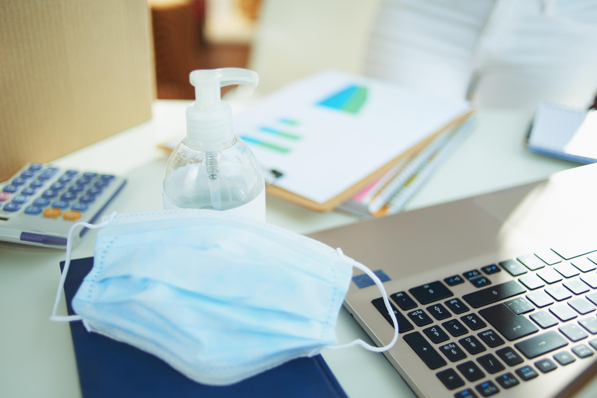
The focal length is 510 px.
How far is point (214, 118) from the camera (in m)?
0.314
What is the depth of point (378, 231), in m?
0.425
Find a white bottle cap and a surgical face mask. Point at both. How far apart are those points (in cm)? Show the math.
White bottle cap: at (213, 107), depth ≈ 31.6 cm
Surgical face mask: at (212, 293), depth ≈ 28.9 cm
Offset across the image ≈ 11.1 cm
Depth offset = 31.6 - 28.9 = 2.7 cm
Distance = √(offset across the image² + depth offset²) = √(11.1² + 2.7²) = 11.4 cm
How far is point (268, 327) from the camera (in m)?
0.290
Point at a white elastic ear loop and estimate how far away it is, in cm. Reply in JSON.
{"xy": [66, 270], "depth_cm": 32.2}
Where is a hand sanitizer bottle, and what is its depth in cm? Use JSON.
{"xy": [214, 154], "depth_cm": 33.7}
